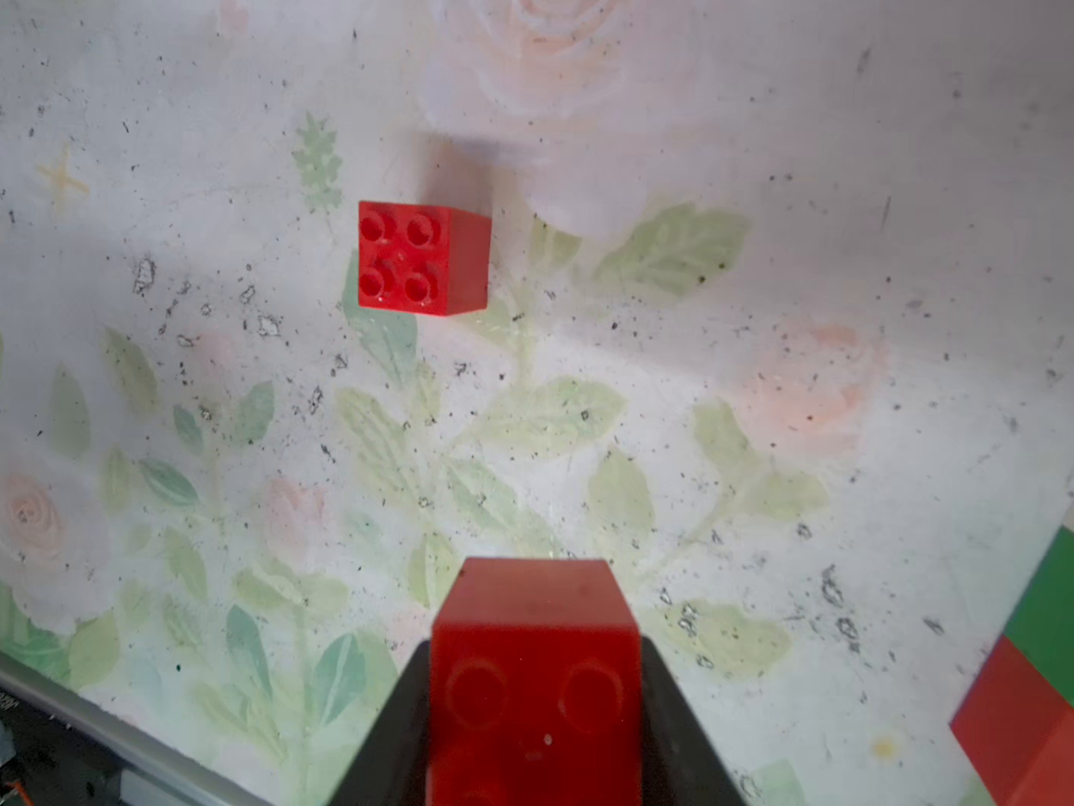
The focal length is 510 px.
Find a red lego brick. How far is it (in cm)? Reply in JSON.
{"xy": [535, 635], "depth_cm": 7.7}
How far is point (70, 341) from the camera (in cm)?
25.9
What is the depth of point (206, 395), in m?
0.242
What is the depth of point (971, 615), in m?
0.173
